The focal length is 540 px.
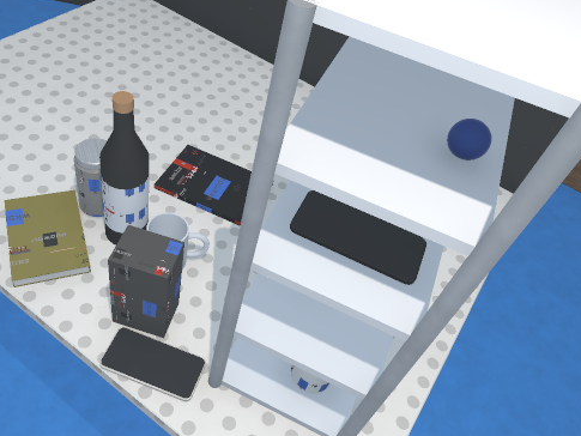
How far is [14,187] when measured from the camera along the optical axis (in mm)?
988

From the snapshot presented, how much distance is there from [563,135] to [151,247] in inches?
21.74

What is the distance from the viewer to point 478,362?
81.64 inches

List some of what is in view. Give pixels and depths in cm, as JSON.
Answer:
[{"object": "book", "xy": [207, 183], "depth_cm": 107.7}, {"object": "phone", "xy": [153, 363], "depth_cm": 81.9}, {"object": "bottle", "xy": [123, 171], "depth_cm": 81.5}]

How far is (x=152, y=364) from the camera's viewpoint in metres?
0.818

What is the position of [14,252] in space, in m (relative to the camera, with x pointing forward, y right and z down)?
(0.879, -0.456, 0.057)

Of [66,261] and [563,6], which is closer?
[563,6]

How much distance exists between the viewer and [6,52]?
1238 millimetres

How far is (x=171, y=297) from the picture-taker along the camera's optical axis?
0.815 m

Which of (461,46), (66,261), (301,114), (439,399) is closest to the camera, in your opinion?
(461,46)

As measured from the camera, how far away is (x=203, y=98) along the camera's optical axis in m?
1.267

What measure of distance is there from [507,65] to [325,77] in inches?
9.86

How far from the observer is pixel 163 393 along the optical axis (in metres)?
0.802

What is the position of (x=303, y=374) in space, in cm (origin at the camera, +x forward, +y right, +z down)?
(80.2, 1.8, 22.7)

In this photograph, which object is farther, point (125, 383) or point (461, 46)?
point (125, 383)

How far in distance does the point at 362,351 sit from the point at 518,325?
1.716 m

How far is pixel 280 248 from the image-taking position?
616 mm

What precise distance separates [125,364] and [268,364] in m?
0.218
